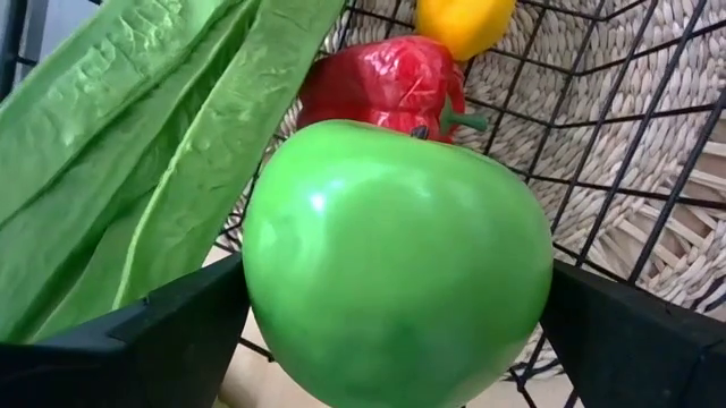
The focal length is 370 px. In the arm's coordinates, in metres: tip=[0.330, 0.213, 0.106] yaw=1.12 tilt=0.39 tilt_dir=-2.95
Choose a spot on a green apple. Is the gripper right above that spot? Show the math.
Green apple: pixel (396, 261)
Spot straight below the gripper: (399, 270)
Gap right in the image ≈ 0.005 m
Gap up in the image ≈ 0.009 m
Image right, in the arm's axes = (cos(yaw), sin(yaw)) = (cos(1.12), sin(1.12)) = (0.436, 0.900)
Image up, in the arm's axes = (-sin(yaw), cos(yaw)) = (-0.900, 0.436)
Move = gap right × image right + gap up × image up = 0.005 × (0.436, 0.900) + 0.009 × (-0.900, 0.436) = (-0.006, 0.008) m
Target = tip + move = (0.330, 0.213) + (-0.006, 0.008) = (0.324, 0.221) m
Distance to move = √((-0.006)² + 0.008²) = 0.010 m
Lined up (within 0.02 m)? 0.010 < 0.02, so yes
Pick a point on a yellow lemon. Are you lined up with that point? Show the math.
Yellow lemon: pixel (461, 20)
Spot straight below the gripper: (399, 270)
Gap right in the image ≈ 0.018 m
Gap up in the image ≈ 0.102 m
Image right, in the arm's axes = (cos(yaw), sin(yaw)) = (cos(1.12), sin(1.12)) = (0.436, 0.900)
Image up, in the arm's axes = (-sin(yaw), cos(yaw)) = (-0.900, 0.436)
Move = gap right × image right + gap up × image up = 0.018 × (0.436, 0.900) + 0.102 × (-0.900, 0.436) = (-0.084, 0.061) m
Target = tip + move = (0.330, 0.213) + (-0.084, 0.061) = (0.246, 0.274) m
Distance to move = √((-0.084)² + 0.061²) = 0.104 m
Lined up (within 0.02 m)? 0.104 ≥ 0.02, so no
